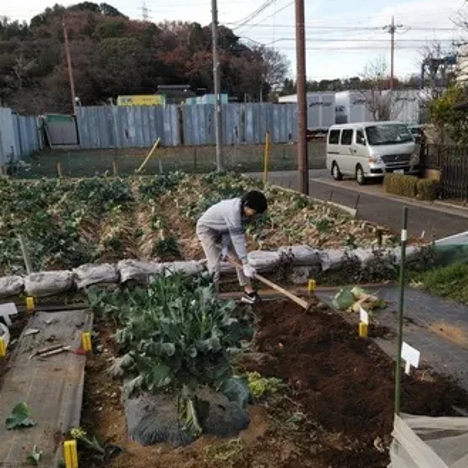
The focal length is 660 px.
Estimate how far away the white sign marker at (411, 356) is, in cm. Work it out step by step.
Edges: (406, 343), (406, 374)
Physical size parallel to the image plane ≈ 16.9 cm
Size in pixels = 374 - 343 = 31 px
Distance = focal length · physical size / size in pixels = 660 · 16.9 / 31 = 359.8 cm
